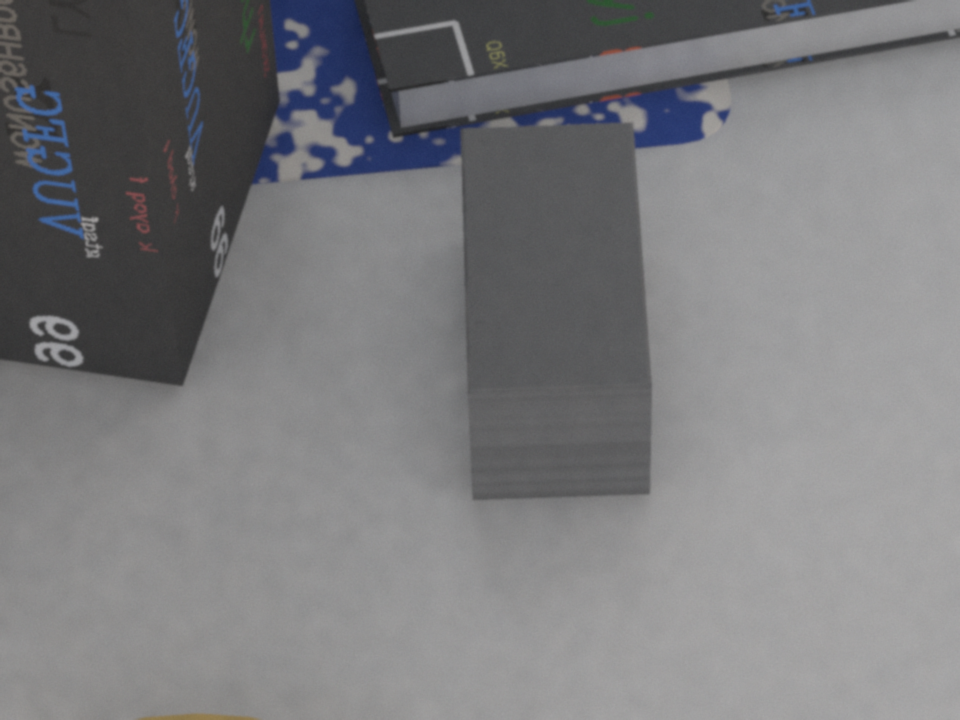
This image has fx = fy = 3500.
Euclidean distance the spot at 80,303 to the block at pixel 555,312 (mm): 88
distance from the spot at 14,297 to the spot at 934,81 (mm): 190
the spot at 42,44–the spot at 519,645 distance (mm): 133
estimated 3D distance, the spot at 789,516 to the spot at 86,356 (mm): 133
